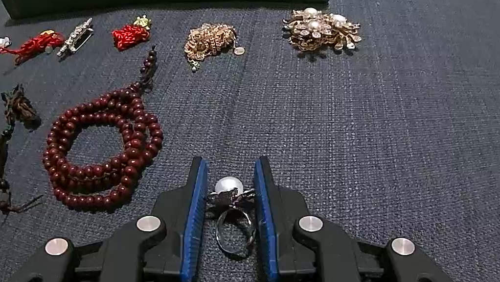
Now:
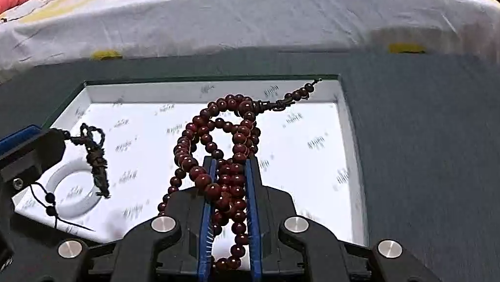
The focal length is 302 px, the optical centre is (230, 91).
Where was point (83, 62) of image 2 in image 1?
out of view
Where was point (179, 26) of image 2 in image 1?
out of view
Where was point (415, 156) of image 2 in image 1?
out of view
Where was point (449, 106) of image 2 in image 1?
out of view
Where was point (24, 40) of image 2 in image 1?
out of view
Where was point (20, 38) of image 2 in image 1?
out of view
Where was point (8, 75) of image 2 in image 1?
out of view
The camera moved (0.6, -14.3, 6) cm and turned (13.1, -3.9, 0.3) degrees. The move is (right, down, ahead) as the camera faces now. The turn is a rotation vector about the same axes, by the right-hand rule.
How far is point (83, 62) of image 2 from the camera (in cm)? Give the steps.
In image 1: out of view, so can't triangulate
Estimated depth ≈ 57.0 cm
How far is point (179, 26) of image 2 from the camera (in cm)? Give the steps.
In image 1: out of view, so can't triangulate
Estimated depth ≈ 53.0 cm
